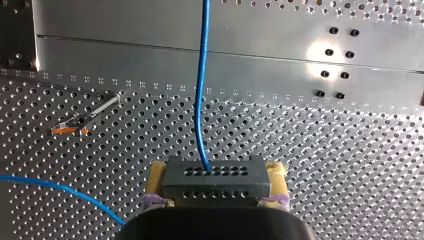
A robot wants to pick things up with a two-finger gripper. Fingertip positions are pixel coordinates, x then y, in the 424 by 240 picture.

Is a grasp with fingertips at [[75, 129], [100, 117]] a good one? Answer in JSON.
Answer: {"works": false, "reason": "finger_hits_object"}

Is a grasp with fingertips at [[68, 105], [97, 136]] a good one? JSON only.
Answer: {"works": true}

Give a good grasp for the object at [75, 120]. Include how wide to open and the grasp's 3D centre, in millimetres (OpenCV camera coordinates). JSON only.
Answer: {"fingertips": [[77, 137], [79, 108]], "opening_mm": 33, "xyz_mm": [-146, -6, 326]}

